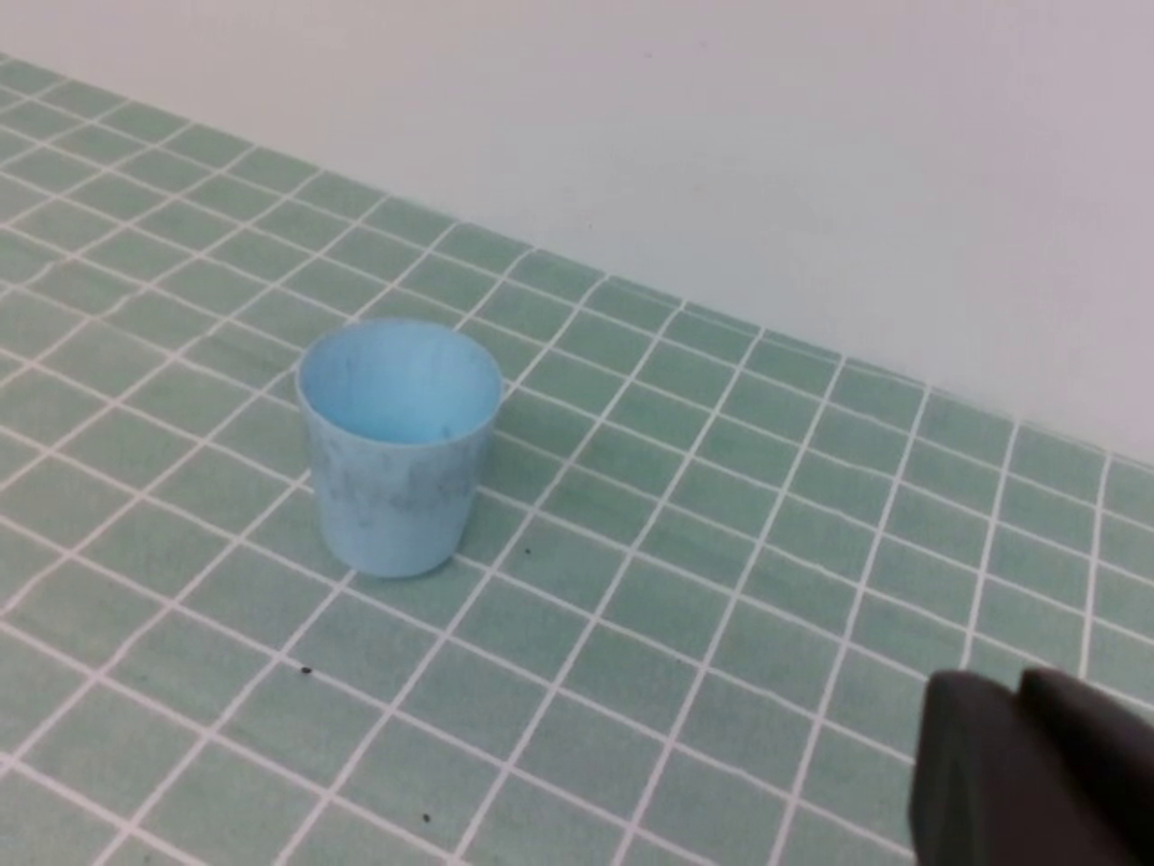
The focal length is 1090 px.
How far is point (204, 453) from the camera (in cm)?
48.3
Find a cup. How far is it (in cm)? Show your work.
Pixel: (399, 396)
Edges: (399, 320), (399, 576)
Size in the image = 576 - 320 = 256 px
Real size ≈ 10.3 cm
Depth = focal length · real size / size in the image = 1090 · 10.3 / 256 = 43.9 cm
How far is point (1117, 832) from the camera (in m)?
0.088
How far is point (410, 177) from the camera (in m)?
0.660
